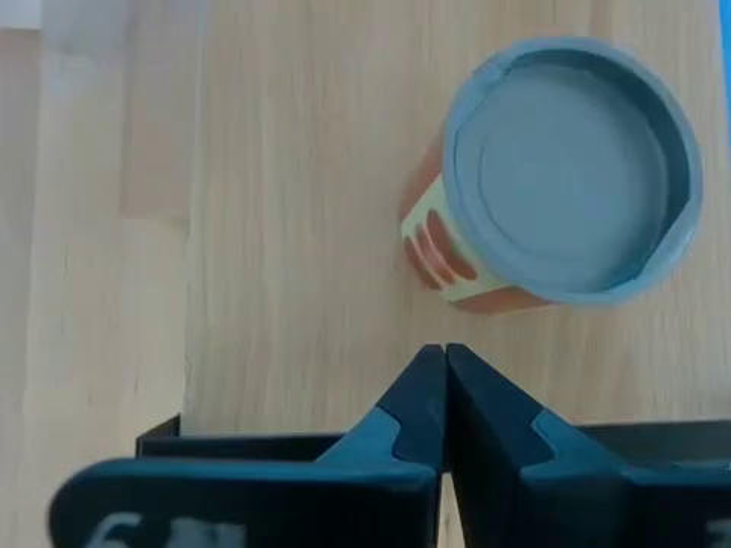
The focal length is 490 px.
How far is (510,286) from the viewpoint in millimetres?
109

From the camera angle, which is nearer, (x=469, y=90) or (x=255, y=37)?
(x=469, y=90)

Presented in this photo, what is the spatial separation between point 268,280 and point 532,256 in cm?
8.2

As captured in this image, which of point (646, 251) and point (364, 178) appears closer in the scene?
point (646, 251)

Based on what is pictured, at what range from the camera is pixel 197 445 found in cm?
11.9

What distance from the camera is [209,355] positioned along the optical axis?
5.95 inches

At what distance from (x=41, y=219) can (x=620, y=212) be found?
12.07 inches

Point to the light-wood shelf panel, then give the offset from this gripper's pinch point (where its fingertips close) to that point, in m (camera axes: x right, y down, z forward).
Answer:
[300, 229], offset (-0.037, -0.034, 0.050)

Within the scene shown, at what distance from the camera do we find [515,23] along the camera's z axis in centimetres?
17.7

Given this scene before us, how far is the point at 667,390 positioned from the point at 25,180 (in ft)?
1.126

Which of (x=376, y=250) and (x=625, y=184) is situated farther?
(x=376, y=250)

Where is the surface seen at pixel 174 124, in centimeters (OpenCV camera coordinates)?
(-11.7, -9.2, 30.9)

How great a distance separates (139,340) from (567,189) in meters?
0.258

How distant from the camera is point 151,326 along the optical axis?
292mm

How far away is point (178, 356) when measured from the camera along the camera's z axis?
291mm

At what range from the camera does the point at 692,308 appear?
0.168m

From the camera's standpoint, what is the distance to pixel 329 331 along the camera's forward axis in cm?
15.5

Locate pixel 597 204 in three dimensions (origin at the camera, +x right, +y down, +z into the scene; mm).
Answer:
(55, -16, 114)
